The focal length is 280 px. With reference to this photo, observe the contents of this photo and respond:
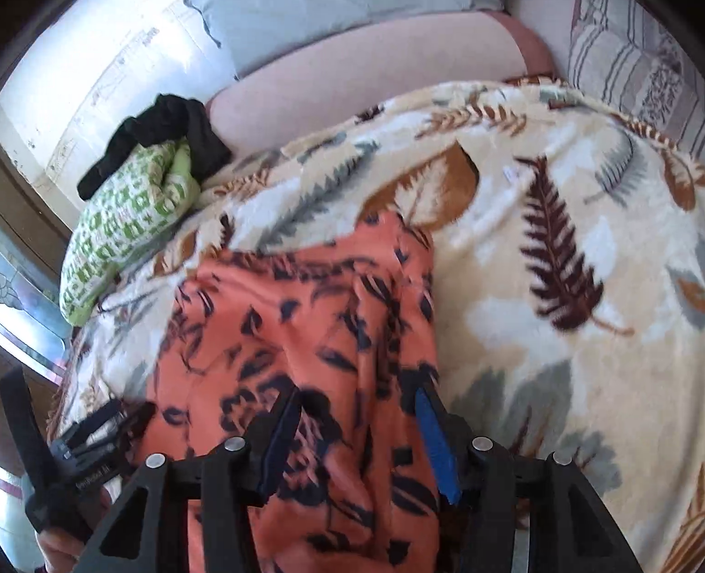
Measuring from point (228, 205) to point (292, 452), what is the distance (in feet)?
1.43

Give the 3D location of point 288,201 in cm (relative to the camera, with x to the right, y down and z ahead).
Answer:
(-8.4, -11.2, 35.1)

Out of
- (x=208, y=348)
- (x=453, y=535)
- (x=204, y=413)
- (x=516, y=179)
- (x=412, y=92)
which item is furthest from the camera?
(x=412, y=92)

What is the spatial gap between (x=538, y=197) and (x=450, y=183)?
9.1cm

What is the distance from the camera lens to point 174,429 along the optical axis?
141 mm

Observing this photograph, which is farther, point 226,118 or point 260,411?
point 226,118

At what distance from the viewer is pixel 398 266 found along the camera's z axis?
181 mm

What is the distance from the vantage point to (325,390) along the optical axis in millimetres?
119

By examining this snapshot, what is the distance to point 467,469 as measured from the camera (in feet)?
0.20

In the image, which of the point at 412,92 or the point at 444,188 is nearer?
the point at 444,188

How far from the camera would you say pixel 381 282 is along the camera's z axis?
16.7cm

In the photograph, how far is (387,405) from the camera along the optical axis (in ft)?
0.40

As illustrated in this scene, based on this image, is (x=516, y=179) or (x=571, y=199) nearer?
(x=571, y=199)

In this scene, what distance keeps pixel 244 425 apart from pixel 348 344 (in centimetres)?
6.8

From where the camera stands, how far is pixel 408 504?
0.09 m

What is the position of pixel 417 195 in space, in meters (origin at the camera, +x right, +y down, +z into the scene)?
(0.065, -0.093, 0.268)

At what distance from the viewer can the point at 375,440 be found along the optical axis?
0.11 metres

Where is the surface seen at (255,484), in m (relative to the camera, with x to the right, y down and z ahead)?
(-0.027, 0.052, 0.058)

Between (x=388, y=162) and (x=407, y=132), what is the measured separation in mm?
86

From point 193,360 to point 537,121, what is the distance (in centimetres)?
46.5

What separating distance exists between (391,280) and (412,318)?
1.22 inches

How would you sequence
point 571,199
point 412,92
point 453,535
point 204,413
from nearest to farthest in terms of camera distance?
point 453,535, point 204,413, point 571,199, point 412,92

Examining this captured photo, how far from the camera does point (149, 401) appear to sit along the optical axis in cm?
16.2
